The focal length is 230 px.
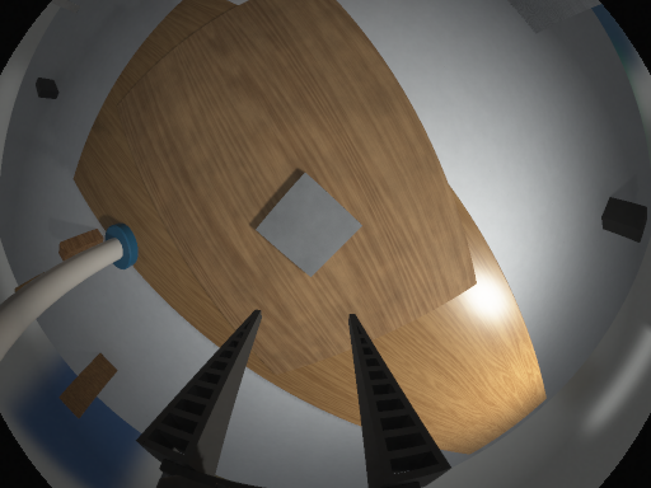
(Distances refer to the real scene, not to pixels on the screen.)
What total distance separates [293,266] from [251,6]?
1.443 feet

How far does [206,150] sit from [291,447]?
2.420 meters

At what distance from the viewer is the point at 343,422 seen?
1.362m

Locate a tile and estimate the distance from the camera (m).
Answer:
(308, 225), 0.309 m

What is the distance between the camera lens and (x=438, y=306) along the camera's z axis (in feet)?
1.168

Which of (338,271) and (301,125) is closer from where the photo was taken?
(301,125)

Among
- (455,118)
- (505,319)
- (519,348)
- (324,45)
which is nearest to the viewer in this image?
(324,45)

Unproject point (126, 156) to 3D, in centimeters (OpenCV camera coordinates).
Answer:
(-36.0, -15.8, 28.0)

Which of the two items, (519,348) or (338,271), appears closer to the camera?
(338,271)

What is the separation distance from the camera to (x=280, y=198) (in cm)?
30.5

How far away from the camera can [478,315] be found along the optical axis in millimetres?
369

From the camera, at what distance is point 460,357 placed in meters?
0.401

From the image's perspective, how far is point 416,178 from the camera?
11.64 inches

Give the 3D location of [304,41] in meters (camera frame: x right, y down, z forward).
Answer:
(-0.030, -0.293, 0.236)

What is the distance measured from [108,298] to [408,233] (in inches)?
74.02

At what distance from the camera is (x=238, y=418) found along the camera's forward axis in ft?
4.534

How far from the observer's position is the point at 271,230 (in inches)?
12.24

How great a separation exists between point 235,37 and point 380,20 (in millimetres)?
902
